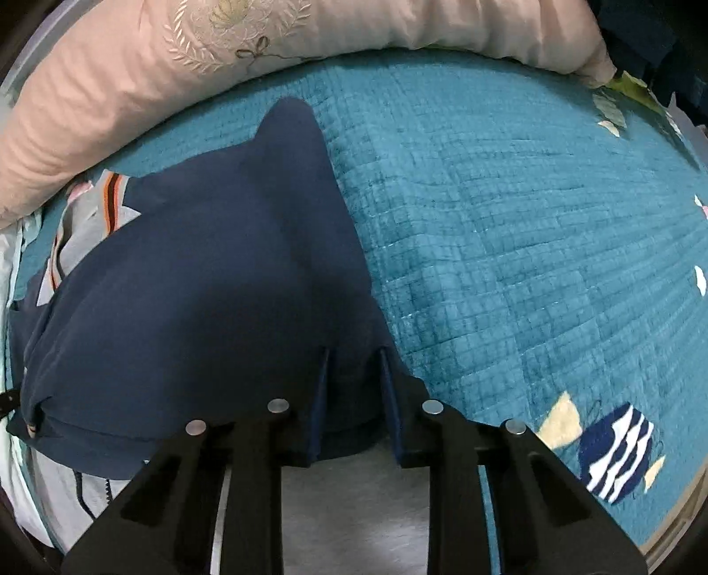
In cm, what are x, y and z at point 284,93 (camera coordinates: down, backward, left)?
(-17.9, -19.7, 6.3)

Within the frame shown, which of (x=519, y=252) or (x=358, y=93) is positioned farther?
(x=358, y=93)

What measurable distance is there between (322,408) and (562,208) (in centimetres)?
18.6

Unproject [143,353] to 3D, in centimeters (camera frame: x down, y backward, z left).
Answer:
(3.8, -12.0, 12.3)

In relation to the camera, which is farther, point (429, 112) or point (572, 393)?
point (429, 112)

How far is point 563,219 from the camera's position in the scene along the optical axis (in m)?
0.14

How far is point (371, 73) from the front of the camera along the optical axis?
19.5 centimetres

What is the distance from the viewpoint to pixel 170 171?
169mm

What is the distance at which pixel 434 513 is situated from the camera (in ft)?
0.14

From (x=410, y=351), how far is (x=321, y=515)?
86 millimetres

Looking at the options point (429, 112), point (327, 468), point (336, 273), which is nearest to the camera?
point (327, 468)

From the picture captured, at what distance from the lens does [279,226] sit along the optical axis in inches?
5.48

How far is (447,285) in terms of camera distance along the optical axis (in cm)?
12.6

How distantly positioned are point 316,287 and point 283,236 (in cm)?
3.5

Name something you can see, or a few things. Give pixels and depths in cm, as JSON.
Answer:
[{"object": "dark blue sleeve", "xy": [213, 288], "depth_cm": 13.0}]

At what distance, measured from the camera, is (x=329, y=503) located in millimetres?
88

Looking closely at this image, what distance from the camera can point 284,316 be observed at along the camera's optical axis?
124mm

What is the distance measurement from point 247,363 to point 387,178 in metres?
0.13
